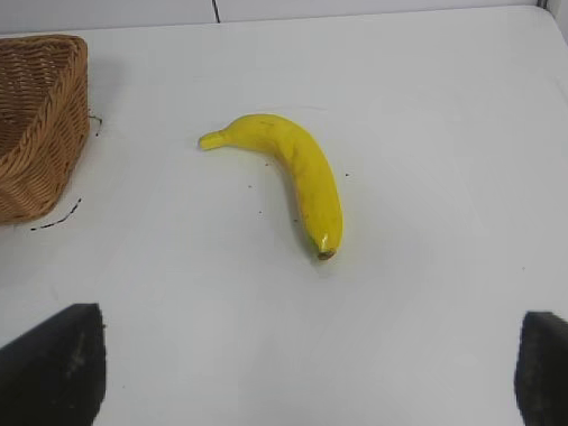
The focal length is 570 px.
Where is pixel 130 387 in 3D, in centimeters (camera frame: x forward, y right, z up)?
(39.2, -10.1, -11.5)

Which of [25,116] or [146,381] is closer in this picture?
[146,381]

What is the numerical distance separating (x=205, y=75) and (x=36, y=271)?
0.280m

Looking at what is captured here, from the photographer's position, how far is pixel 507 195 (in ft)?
1.538

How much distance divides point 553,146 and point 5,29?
0.650m

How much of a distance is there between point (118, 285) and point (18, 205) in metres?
0.106

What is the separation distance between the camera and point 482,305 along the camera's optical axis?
40.2 cm

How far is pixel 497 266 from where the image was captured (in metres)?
0.423

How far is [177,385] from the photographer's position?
0.389 m

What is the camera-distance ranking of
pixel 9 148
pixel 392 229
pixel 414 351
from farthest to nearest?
pixel 9 148 > pixel 392 229 > pixel 414 351

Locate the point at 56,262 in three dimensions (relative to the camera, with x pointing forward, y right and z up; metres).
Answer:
(0.470, -0.179, -0.039)

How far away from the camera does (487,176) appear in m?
0.486

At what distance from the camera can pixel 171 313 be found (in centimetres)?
42.8

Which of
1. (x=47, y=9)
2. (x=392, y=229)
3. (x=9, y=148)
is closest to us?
(x=392, y=229)

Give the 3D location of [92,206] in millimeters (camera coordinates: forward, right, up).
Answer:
(510, -165, 6)

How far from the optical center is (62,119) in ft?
1.652

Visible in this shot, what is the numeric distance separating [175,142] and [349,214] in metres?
0.193

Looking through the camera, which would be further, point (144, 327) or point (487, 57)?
point (487, 57)

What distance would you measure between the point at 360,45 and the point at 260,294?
13.69 inches

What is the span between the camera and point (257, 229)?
1.553 feet

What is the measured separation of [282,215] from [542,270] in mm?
205

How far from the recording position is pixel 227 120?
22.61 inches

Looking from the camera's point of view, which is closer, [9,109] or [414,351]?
[414,351]
